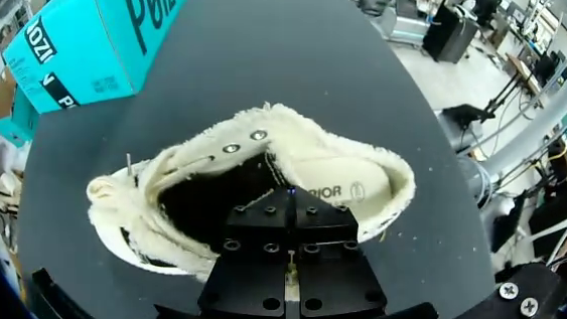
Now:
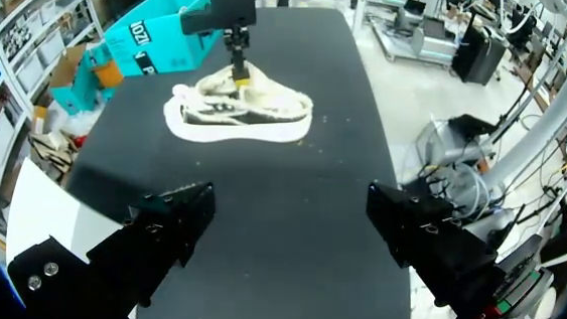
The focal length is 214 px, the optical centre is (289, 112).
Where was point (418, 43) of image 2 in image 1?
[390, 23]
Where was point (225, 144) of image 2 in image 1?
hidden
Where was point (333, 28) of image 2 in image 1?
[340, 10]
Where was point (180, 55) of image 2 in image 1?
[106, 73]
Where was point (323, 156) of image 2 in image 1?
[417, 243]
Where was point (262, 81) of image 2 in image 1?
[318, 144]
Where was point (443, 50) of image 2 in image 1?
[415, 30]
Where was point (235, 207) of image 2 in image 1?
out of view
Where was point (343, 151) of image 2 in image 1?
[437, 224]
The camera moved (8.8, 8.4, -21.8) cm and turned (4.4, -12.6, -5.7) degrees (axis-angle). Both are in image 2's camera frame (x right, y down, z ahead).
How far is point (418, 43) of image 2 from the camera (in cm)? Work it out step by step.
Same point in image 1: (390, 23)
Lens distortion: too large to triangulate
Depth ≈ 164.7 cm
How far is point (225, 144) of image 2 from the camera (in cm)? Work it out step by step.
Same point in image 1: hidden, so can't triangulate
Depth ≈ 34.7 cm
